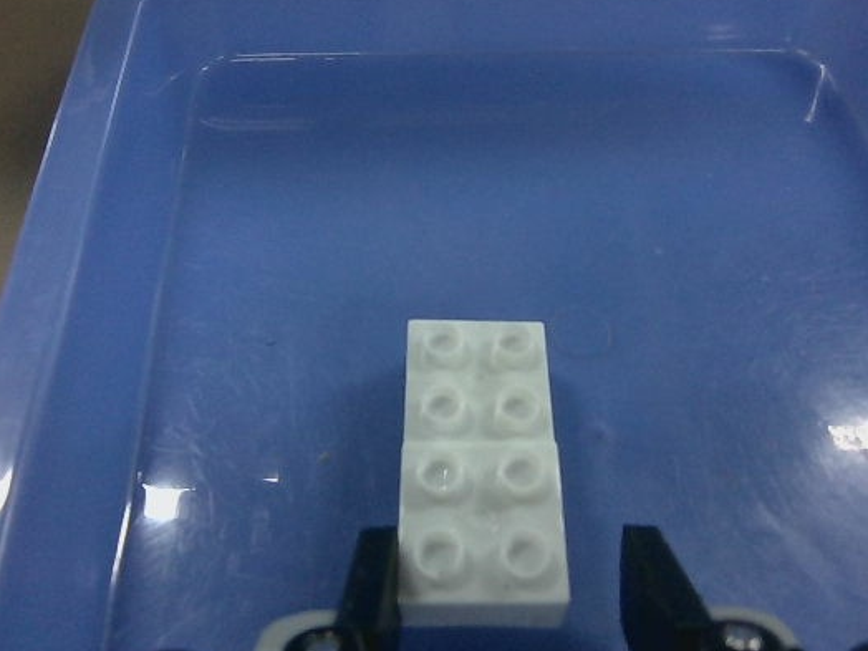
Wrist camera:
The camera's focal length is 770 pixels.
How far to the side of the end effector does the white block @ [479, 524] lie? (in cm) left by 0.6
What vertical offset, in the gripper frame, lies between the white block @ [479, 524] and the gripper's approach axis? (in cm) up by 1.4
